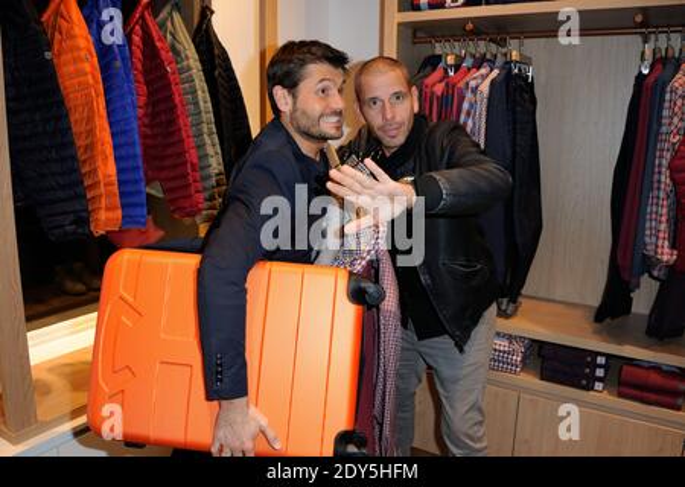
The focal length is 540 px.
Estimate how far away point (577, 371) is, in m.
1.837
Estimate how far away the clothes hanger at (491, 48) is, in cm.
201.4
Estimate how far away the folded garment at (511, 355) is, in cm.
195.9
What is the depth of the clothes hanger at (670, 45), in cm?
175.2
